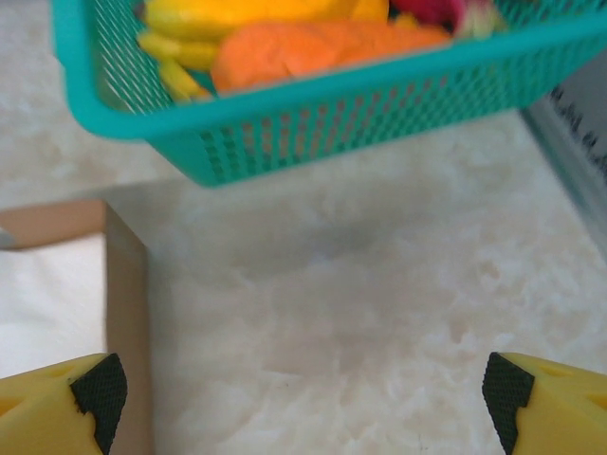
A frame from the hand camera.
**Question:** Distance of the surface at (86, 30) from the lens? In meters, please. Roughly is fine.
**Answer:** 0.18

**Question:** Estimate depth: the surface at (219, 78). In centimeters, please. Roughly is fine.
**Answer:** 22

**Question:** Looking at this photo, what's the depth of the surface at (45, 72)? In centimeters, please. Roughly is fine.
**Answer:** 32

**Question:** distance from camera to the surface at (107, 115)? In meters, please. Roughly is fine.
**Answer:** 0.16

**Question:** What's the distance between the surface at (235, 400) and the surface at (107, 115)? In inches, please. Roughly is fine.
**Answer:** 6

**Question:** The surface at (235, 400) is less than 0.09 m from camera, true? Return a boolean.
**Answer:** False

